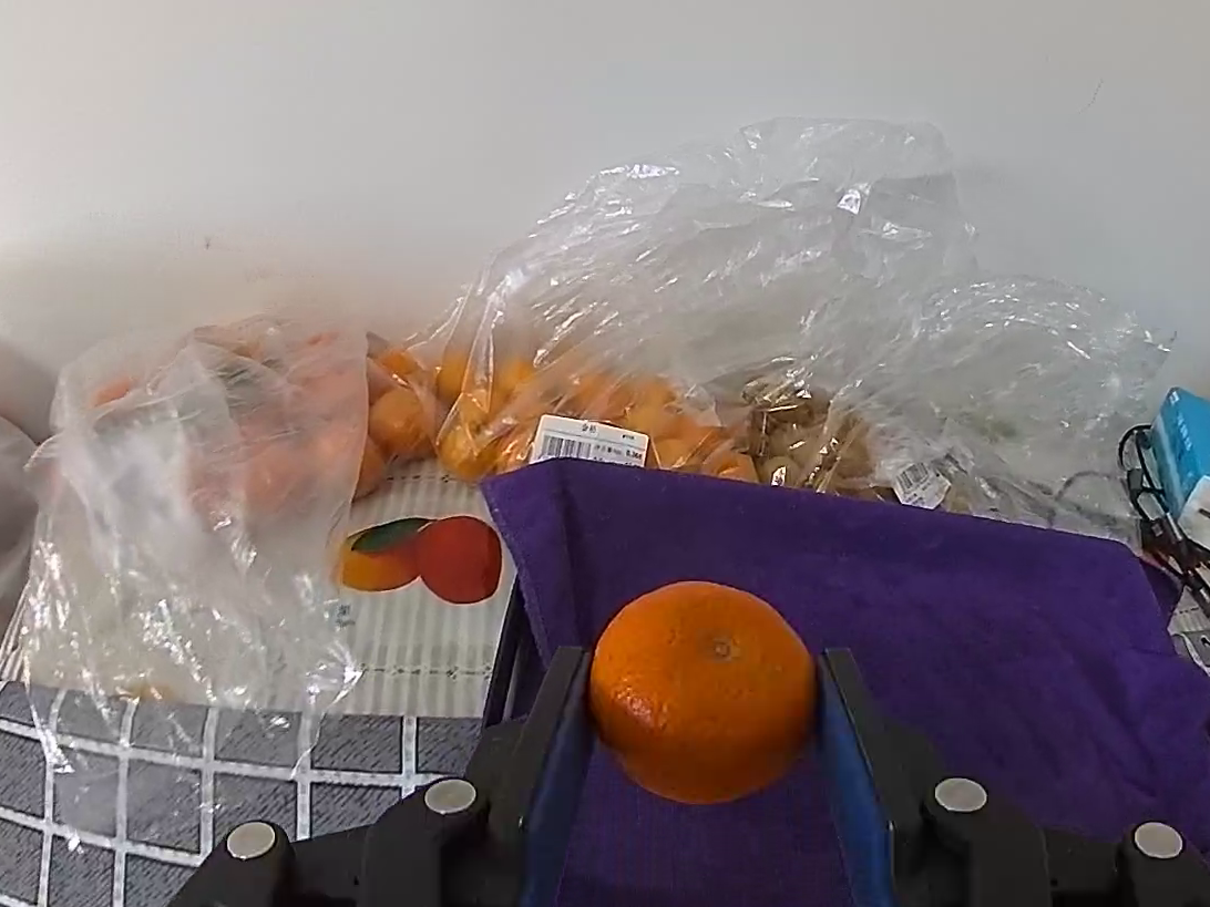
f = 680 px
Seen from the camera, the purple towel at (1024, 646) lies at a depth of 319 millimetres.
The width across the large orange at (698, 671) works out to 36 millimetres.
